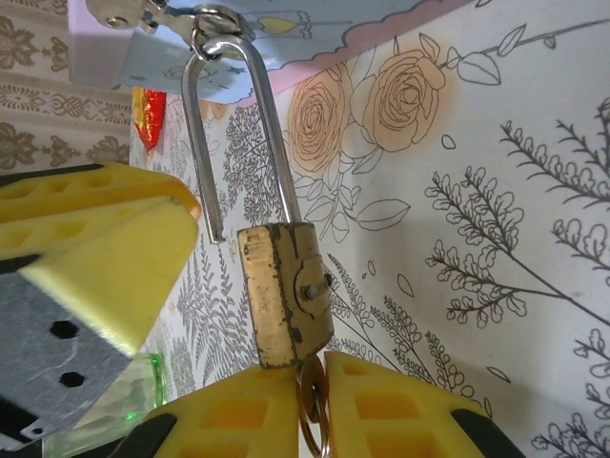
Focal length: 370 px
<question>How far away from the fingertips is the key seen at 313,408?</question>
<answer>The straight-line distance between the gripper tips and the key seen at 313,408 is 1.4 cm.</answer>
